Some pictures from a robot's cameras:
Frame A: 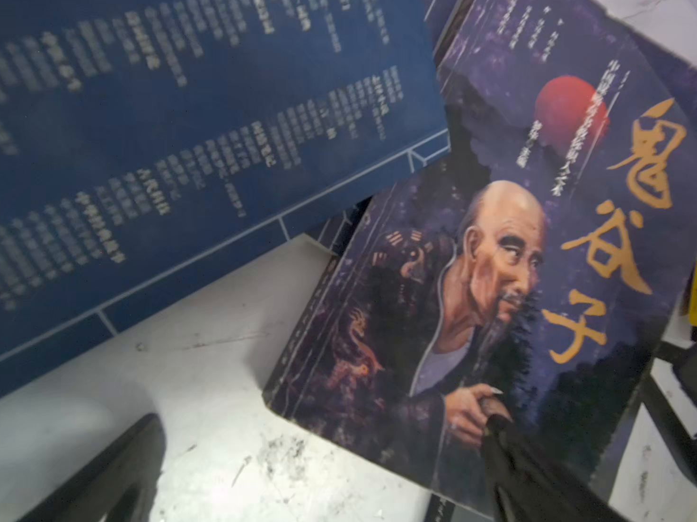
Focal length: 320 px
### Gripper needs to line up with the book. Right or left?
Right.

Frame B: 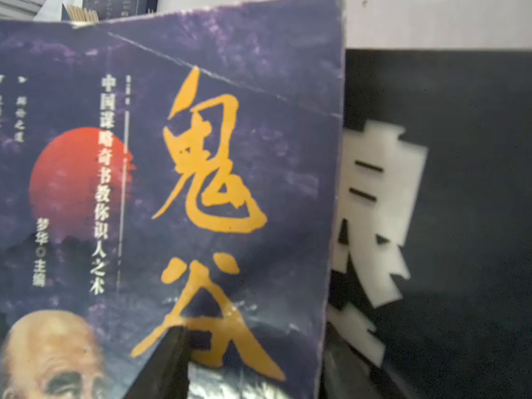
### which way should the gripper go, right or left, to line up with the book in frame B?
Left.

